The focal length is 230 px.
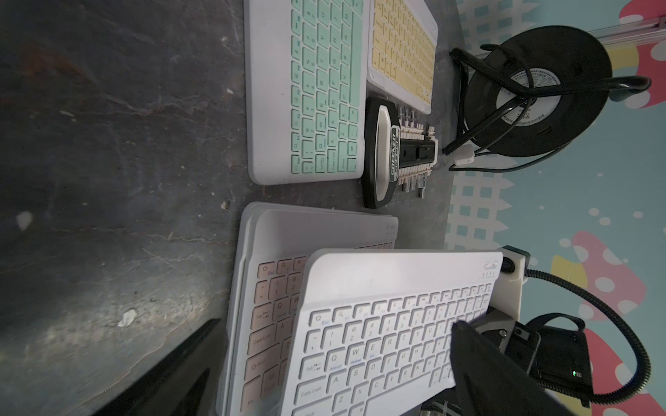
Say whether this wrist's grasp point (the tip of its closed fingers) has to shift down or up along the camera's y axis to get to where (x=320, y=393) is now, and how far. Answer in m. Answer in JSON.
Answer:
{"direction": "down", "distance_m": 0.061}

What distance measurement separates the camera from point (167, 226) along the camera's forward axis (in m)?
0.131

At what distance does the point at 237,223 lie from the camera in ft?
0.541

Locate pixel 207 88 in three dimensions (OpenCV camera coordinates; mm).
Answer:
(-76, -64, 139)

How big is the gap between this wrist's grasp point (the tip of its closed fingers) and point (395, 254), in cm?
7.4

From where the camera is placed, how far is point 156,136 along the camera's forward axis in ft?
0.400

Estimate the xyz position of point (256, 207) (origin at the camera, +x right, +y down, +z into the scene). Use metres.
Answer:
(-0.056, 0.004, 0.166)

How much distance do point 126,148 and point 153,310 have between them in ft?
0.272

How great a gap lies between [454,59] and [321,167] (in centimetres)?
54.2

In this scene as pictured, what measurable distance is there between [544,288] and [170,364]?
0.839m

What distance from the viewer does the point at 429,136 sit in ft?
1.524

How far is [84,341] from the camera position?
0.359 ft

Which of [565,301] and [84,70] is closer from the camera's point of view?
[84,70]

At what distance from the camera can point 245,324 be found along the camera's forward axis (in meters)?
0.162

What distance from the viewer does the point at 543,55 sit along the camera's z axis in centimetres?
45.6

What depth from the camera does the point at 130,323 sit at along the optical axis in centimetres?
12.2

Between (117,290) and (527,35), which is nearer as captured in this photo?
(117,290)

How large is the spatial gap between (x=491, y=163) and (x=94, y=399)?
735 millimetres

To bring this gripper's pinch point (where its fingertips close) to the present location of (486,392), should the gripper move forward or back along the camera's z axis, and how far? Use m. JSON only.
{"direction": "back", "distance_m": 0.020}

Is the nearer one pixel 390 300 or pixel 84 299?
pixel 84 299

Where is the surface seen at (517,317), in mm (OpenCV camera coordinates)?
(230, 138, 296)

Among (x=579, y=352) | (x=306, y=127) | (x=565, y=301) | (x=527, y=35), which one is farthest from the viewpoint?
(x=565, y=301)

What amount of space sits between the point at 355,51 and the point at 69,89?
0.226 metres

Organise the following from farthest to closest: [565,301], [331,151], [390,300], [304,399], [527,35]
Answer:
[565,301]
[527,35]
[331,151]
[390,300]
[304,399]

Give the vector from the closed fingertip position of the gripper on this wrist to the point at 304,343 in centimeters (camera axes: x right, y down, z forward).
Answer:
(-1.8, 2.3, 3.4)

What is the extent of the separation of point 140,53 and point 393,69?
28.9 cm

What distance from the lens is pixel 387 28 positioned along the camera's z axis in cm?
29.3
